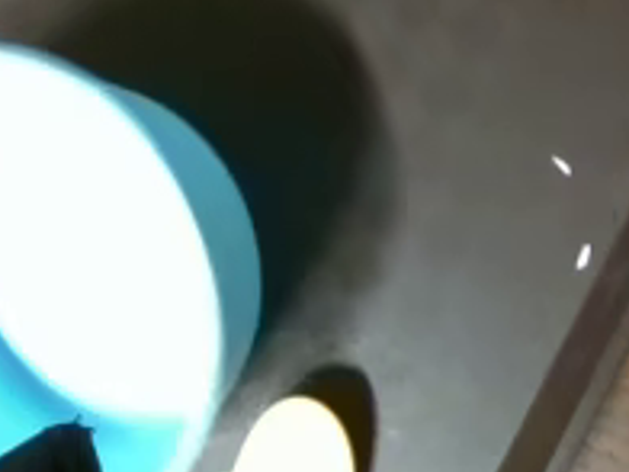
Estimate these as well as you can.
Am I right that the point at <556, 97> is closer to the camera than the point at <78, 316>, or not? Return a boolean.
true
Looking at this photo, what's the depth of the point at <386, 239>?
282 millimeters
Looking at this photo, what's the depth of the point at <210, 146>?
295 millimeters
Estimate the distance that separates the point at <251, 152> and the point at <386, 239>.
45 millimeters
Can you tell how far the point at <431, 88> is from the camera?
274 millimeters
